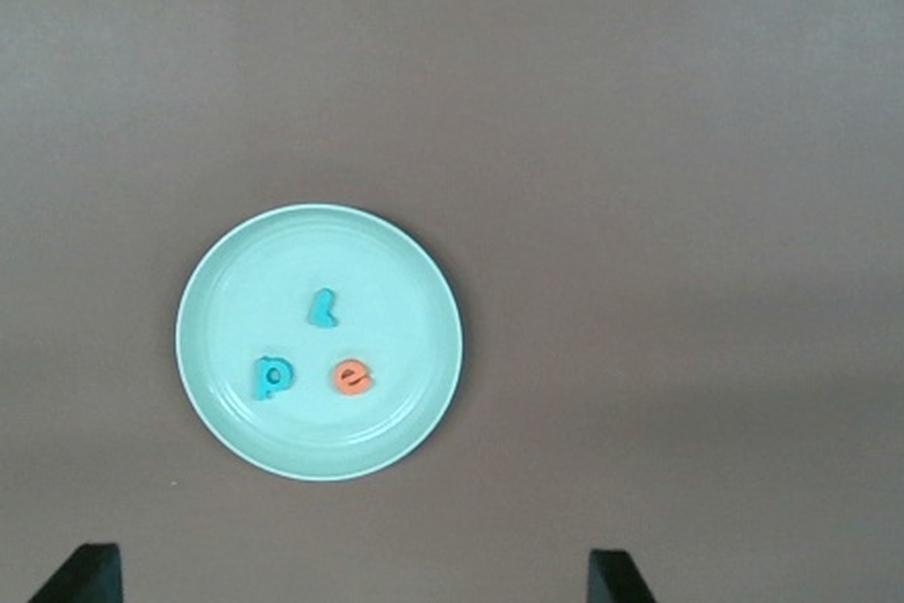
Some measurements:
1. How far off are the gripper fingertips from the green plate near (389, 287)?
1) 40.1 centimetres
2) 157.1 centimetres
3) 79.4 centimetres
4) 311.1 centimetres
1
